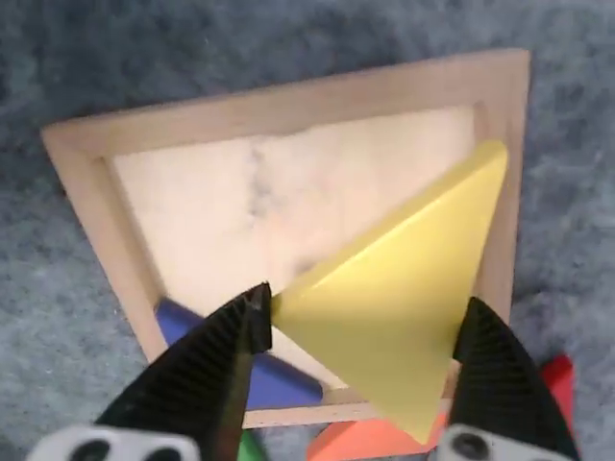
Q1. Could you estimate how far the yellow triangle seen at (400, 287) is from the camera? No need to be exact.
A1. 114 mm

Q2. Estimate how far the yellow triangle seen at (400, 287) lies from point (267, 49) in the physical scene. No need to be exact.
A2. 73 mm

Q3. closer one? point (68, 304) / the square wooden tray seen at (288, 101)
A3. the square wooden tray seen at (288, 101)

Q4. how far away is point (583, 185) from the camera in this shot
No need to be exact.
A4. 130 mm

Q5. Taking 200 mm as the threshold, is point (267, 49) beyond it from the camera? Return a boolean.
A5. false

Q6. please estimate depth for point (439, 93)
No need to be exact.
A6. 116 mm

